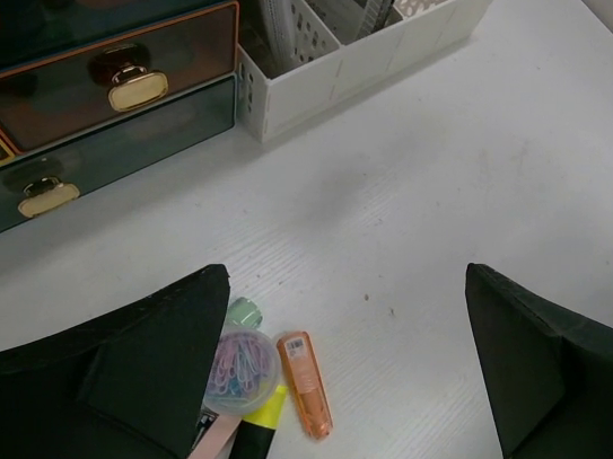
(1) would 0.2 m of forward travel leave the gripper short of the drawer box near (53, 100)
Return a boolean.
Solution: False
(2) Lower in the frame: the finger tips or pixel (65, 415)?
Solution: Pixel (65, 415)
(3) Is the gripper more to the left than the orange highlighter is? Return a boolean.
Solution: False
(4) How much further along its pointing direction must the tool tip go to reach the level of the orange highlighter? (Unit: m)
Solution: About 0.050 m
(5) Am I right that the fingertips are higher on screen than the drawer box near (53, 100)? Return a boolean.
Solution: False
